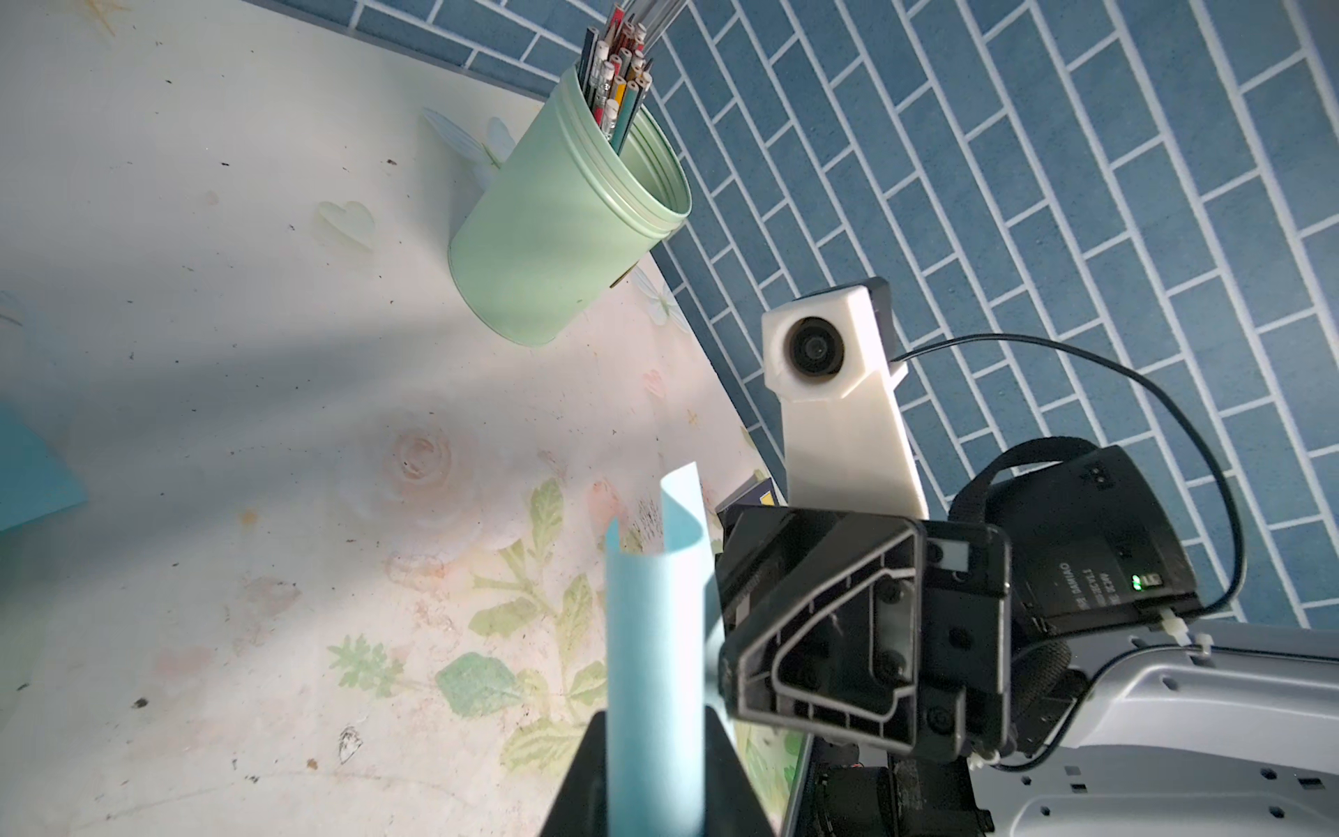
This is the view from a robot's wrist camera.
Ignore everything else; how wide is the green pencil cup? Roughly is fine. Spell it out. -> ten centimetres
